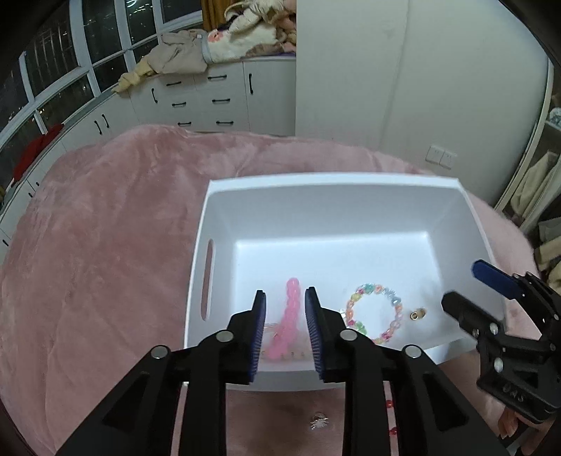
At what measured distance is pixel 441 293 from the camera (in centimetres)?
22.3

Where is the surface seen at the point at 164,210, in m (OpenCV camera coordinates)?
(-0.179, -0.047, 0.291)

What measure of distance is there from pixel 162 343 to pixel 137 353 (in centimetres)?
4.1

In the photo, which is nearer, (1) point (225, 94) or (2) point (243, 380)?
(2) point (243, 380)

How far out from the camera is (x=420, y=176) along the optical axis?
0.634 feet

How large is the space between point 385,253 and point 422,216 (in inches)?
2.76

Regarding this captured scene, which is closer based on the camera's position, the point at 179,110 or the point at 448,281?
the point at 448,281

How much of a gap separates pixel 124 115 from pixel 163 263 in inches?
68.96

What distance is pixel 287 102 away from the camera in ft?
3.445

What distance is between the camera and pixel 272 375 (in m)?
0.119

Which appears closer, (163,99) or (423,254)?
(423,254)

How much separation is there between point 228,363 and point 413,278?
256 millimetres

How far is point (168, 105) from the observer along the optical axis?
117.0 cm

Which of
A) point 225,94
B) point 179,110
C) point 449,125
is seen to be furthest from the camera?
point 179,110

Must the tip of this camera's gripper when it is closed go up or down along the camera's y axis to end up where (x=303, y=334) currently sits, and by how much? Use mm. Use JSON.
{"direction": "down", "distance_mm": 67}

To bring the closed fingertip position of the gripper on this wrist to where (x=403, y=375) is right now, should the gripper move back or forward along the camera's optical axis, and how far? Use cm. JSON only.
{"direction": "back", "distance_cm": 7.5}

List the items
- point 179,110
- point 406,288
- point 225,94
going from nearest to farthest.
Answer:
point 406,288 → point 225,94 → point 179,110

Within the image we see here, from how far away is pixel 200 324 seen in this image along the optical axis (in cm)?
15.9

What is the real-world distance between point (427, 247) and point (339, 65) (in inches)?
28.13

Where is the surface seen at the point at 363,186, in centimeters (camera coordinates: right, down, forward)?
(8.0, -5.3, 19.6)

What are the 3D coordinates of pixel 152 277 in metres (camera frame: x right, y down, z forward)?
(-0.167, 0.048, 0.239)

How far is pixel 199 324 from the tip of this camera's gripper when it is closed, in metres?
0.079

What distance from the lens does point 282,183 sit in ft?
0.646

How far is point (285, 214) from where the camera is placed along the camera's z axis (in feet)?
0.761

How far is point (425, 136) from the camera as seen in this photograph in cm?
76.9

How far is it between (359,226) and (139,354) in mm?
318

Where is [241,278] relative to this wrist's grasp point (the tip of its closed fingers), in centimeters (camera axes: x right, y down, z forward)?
(-4.9, 1.1, 12.7)
